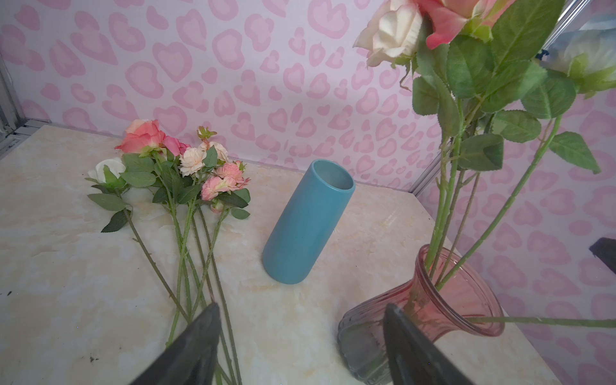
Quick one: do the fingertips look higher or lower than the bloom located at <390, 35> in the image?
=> lower
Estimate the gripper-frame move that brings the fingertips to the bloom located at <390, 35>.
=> right: 3.3 inches, up: 4.7 inches and forward: 6.7 inches
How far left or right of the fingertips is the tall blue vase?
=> right: 0.9 inches
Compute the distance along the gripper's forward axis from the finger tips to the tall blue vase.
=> 7.7 inches
